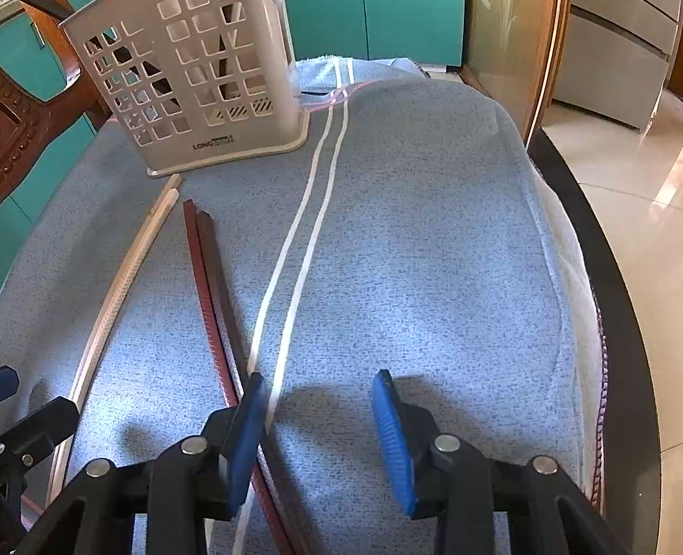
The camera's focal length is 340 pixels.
Please tell me the depth of point 225,212 as seen from the camera.
~0.192m
Given point 88,406 and point 378,93, return the one closer to the camera.
Point 88,406
Which sits in front relative to the camera, point 123,440 or point 191,266?
Point 123,440
At what distance from the camera does the basket at pixel 196,69 appear?
~0.164m
